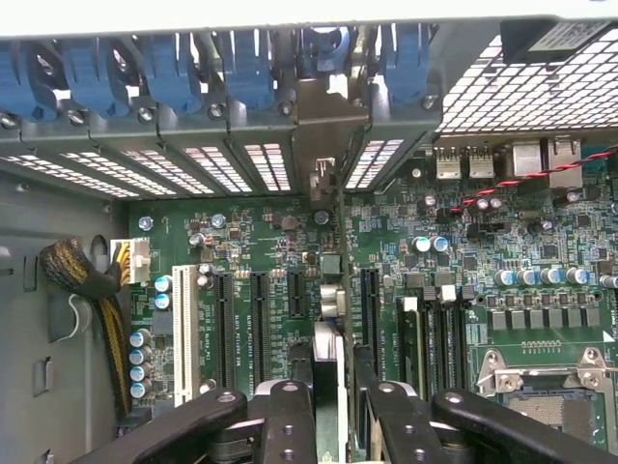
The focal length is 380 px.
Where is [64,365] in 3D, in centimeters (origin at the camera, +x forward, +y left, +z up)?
(16.8, 10.9, -5.8)

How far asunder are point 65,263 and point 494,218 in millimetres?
213

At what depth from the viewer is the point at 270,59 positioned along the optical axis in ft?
0.334

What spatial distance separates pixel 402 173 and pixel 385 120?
0.361 ft

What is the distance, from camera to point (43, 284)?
6.19 inches

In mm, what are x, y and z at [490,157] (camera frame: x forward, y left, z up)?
(203, -98, 43)

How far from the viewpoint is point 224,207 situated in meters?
0.218

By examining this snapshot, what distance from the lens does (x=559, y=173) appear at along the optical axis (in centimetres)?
18.7

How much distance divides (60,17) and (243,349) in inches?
6.95

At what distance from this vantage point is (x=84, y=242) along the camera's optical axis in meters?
0.186

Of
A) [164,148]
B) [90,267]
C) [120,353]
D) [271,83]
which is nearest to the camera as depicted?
[271,83]

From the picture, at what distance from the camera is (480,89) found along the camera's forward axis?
137 mm

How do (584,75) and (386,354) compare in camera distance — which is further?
(386,354)

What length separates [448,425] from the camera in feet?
0.308

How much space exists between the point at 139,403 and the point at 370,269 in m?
0.148

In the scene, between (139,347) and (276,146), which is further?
(139,347)

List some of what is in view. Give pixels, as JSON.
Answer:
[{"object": "gpu", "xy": [328, 333]}]

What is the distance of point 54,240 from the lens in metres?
0.165
